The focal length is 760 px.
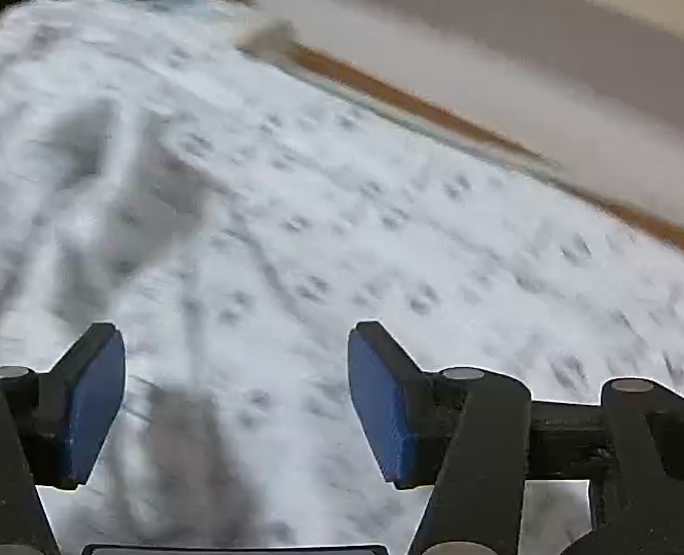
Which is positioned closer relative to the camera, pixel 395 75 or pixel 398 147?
pixel 398 147

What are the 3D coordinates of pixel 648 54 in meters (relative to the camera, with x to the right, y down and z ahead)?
(0.121, -0.081, 0.277)

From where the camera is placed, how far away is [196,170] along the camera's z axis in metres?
0.266

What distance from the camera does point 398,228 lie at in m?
0.253

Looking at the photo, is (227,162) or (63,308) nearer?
(63,308)

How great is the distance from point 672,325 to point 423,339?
78mm

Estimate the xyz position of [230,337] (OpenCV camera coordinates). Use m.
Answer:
(-0.030, 0.016, 0.209)

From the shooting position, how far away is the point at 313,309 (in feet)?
0.723

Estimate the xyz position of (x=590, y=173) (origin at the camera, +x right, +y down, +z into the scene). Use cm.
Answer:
(10.4, -4.0, 31.0)

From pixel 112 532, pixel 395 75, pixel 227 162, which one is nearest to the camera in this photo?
pixel 112 532

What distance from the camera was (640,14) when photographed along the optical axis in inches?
8.99

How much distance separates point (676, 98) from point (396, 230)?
0.126m

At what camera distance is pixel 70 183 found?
253mm

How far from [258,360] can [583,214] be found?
5.10 inches

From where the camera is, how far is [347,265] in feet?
0.778

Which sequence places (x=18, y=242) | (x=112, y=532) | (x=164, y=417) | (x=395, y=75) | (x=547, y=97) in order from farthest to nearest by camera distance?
1. (x=395, y=75)
2. (x=547, y=97)
3. (x=18, y=242)
4. (x=164, y=417)
5. (x=112, y=532)

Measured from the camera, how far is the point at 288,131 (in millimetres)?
294

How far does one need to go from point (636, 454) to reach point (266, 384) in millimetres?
125

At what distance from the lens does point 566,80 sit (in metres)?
0.308

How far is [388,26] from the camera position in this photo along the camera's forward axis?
0.363m

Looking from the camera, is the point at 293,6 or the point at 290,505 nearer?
the point at 290,505

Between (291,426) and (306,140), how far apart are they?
13.6 cm

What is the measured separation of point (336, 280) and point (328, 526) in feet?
0.284
